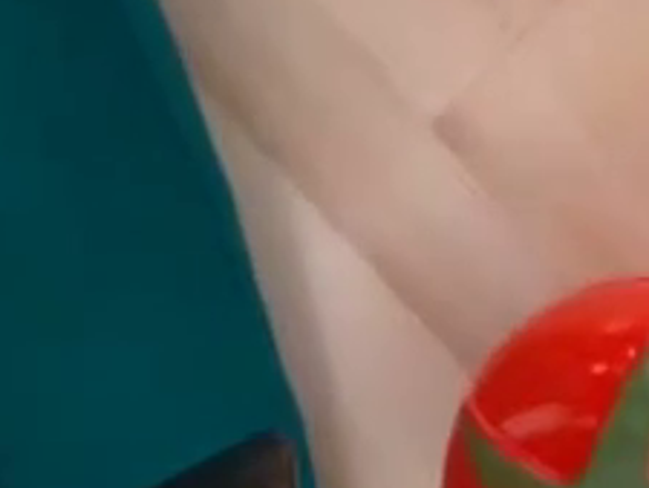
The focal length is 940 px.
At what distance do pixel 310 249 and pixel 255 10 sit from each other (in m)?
0.039

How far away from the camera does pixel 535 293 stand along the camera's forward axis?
0.148 m

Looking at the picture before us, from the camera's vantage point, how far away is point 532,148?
14.7 cm

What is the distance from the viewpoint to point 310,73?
157mm

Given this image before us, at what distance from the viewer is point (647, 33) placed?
0.462 ft

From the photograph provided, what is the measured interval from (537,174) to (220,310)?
0.055 m

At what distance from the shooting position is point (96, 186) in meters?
0.162

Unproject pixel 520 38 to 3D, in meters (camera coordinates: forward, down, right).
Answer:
(0.147, -0.032, 0.031)

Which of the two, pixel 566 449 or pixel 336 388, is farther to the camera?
pixel 336 388

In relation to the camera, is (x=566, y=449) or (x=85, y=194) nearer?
(x=566, y=449)

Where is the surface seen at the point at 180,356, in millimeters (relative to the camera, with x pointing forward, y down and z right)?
(160, 18, -22)

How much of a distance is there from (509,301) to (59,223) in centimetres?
7.3

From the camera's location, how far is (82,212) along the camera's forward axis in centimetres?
16.3

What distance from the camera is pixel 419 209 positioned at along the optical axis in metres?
0.153

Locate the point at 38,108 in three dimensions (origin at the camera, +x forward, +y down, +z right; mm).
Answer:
(164, -21, -43)

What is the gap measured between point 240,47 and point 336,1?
1.7cm

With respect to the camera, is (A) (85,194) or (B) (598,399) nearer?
(B) (598,399)

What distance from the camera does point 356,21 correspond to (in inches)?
6.10

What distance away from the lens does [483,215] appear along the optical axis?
15.0 centimetres

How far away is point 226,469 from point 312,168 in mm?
70

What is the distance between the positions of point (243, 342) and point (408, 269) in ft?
0.094
